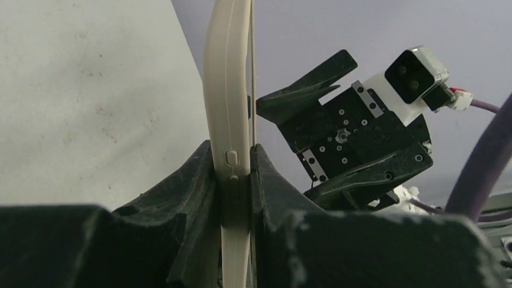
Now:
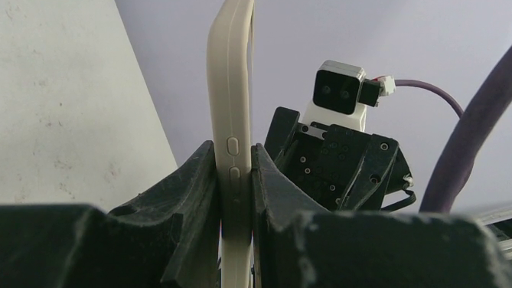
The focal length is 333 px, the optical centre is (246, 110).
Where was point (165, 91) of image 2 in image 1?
[204, 42]
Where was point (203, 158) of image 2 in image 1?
on the gripper
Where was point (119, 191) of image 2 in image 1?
[157, 137]
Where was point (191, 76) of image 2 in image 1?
hidden
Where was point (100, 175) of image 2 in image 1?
[139, 122]
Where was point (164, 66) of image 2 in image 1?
[202, 16]
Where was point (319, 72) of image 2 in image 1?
moved
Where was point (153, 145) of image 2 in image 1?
[191, 95]
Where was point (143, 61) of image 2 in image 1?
[182, 12]
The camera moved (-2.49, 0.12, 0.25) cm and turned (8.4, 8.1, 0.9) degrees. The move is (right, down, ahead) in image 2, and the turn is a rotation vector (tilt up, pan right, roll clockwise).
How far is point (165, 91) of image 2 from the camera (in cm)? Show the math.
Match in image 1: (204, 42)
Lens distortion: small
Without the rotation = (204, 42) rotated by (-8.4, -8.1, -0.9) degrees = (155, 92)
Parallax in x = 155 - 165 = -10 px
Pixels from centre = 155 - 246 = -91 px
Depth = (focal length · move right - pixels from centre · move ahead) / parallax = (333 · (-2.49) - (-91) · 0.25) / (-10) = (-829.17 - (-22.75)) / (-10) = -806.42 / (-10) = 80.6 cm
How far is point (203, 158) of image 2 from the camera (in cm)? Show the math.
Match in image 1: it moves with the camera, so can't triangulate
Depth by eye ≈ 11.7 cm
